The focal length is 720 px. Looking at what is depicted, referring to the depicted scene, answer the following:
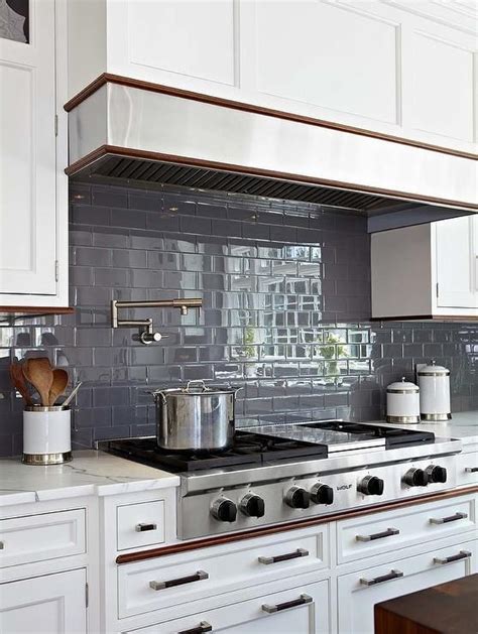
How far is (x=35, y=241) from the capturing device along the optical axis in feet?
7.79

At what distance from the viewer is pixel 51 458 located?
2420 mm

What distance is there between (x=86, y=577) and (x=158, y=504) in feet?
0.95

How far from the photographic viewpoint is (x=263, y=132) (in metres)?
2.52

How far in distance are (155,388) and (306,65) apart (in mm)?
1380

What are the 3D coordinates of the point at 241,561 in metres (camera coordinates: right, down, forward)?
(0.01, 0.79, 2.33)

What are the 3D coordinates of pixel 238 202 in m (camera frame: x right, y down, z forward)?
(0.00, -0.50, 3.18)

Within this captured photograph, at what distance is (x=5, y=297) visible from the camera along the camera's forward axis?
230cm

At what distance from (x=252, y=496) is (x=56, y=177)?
1230 mm

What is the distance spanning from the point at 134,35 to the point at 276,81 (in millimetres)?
568

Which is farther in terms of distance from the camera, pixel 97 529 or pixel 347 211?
pixel 347 211

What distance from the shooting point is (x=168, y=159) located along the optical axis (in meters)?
2.31

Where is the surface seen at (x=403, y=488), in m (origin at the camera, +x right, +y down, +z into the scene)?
(0.63, 0.65, 2.77)

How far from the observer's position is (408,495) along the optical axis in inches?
110

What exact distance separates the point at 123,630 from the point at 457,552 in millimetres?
1507

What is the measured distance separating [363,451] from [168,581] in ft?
2.95

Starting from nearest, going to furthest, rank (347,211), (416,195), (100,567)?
(100,567)
(416,195)
(347,211)

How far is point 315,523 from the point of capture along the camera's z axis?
2.49 meters

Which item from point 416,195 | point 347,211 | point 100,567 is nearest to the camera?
point 100,567

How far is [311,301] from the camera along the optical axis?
3.42m

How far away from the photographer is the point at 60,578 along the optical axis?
2053 millimetres

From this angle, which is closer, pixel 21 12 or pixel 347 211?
pixel 21 12

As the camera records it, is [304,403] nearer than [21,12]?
No
